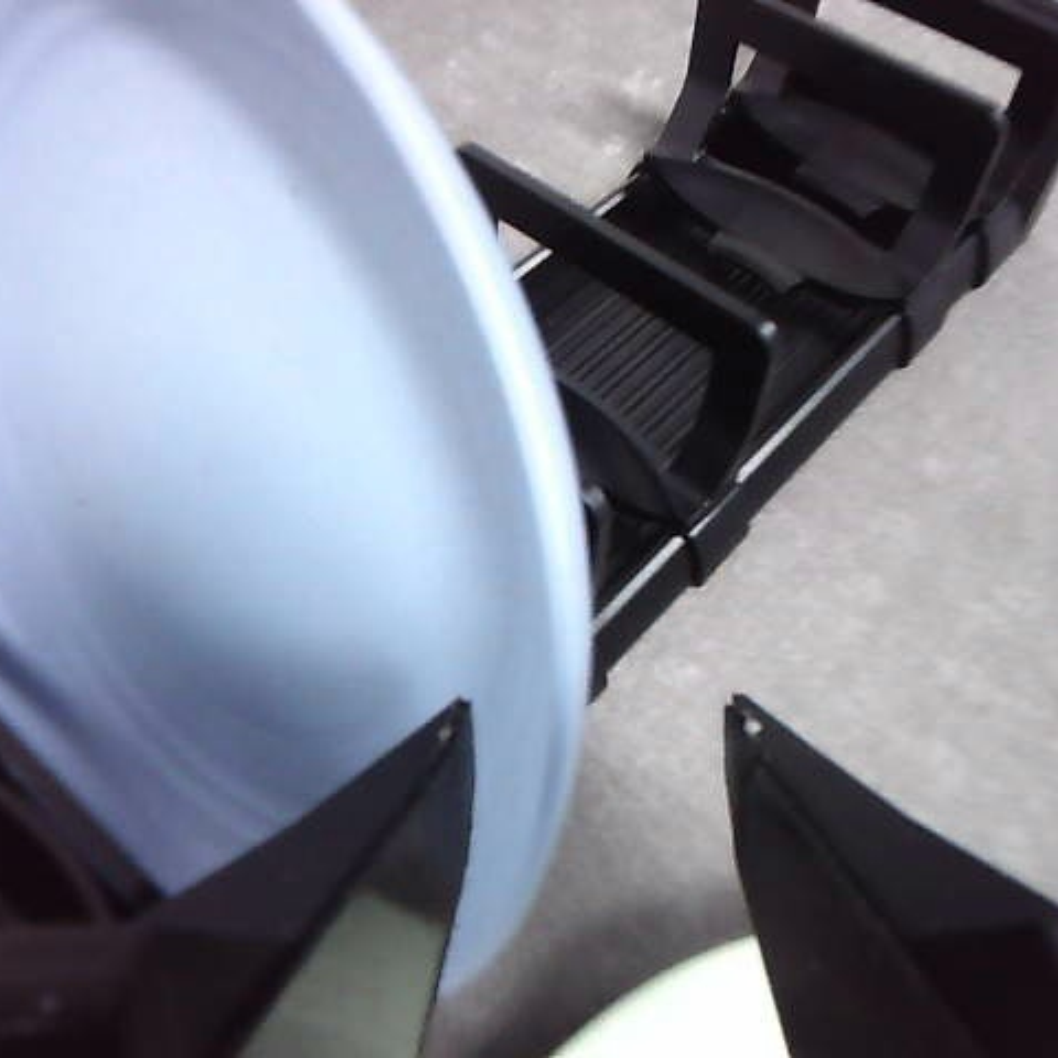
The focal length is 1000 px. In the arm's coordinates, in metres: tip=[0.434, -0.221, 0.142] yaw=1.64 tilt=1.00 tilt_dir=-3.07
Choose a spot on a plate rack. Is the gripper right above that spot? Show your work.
Plate rack: at (761, 333)
Spot straight below the gripper: (600, 732)
Error right in the image ≈ 0.037 m
Error up in the image ≈ 0.119 m
Image right, in the arm's axes = (cos(yaw), sin(yaw)) = (cos(1.64), sin(1.64)) = (-0.069, 0.998)
Image up, in the arm's axes = (-sin(yaw), cos(yaw)) = (-0.998, -0.069)
Move = error right × image right + error up × image up = 0.037 × (-0.069, 0.998) + 0.119 × (-0.998, -0.069) = (-0.121, 0.029) m
Target = tip + move = (0.434, -0.221) + (-0.121, 0.029) = (0.313, -0.192) m
Length of the move = √((-0.121)² + 0.029²) = 0.124 m
Lined up (within 0.02 m)? 0.124 ≥ 0.02, so no
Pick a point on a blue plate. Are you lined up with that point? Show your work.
Blue plate: at (166, 441)
Spot straight below the gripper: (600, 732)
Error right in the image ≈ -0.081 m
Error up in the image ≈ 0.069 m
Image right, in the arm's axes = (cos(yaw), sin(yaw)) = (cos(1.64), sin(1.64)) = (-0.069, 0.998)
Image up, in the arm's axes = (-sin(yaw), cos(yaw)) = (-0.998, -0.069)
Move = error right × image right + error up × image up = -0.081 × (-0.069, 0.998) + 0.069 × (-0.998, -0.069) = (-0.063, -0.086) m
Target = tip + move = (0.434, -0.221) + (-0.063, -0.086) = (0.371, -0.307) m
Length of the move = √((-0.063)² + (-0.086)²) = 0.107 m
Lined up (within 0.02 m)? 0.107 ≥ 0.02, so no
